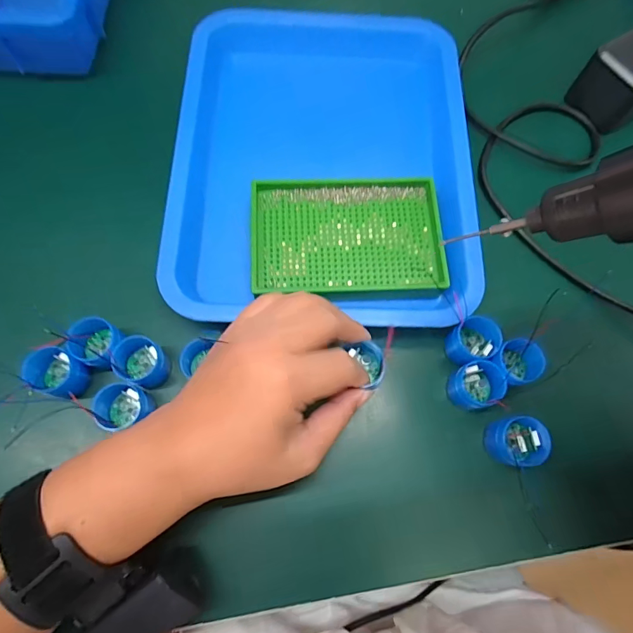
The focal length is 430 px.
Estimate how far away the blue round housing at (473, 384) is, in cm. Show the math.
Edge pixels: (447, 384), (507, 384)
True span ≈ 4.1 cm
Span in the image = 507 - 447 = 60 px
Distance from the camera = focal length * true span / span in the image = 430 * 4.1 / 60 = 29.4 cm
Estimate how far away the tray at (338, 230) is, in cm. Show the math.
Edge pixels: (250, 238), (442, 234)
True span ≈ 14.1 cm
Span in the image = sqrt((442 - 250)^2 + (238 - 234)^2) = 192 px
Distance from the camera = focal length * true span / span in the image = 430 * 14.1 / 192 = 31.6 cm
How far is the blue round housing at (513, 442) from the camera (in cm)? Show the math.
Edge pixels: (483, 442), (552, 442)
True span ≈ 4.4 cm
Span in the image = 552 - 483 = 69 px
Distance from the camera = focal length * true span / span in the image = 430 * 4.4 / 69 = 27.4 cm
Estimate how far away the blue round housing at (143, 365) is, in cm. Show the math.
Edge pixels: (110, 362), (169, 362)
True span ≈ 3.9 cm
Span in the image = 169 - 110 = 59 px
Distance from the camera = focal length * true span / span in the image = 430 * 3.9 / 59 = 28.4 cm
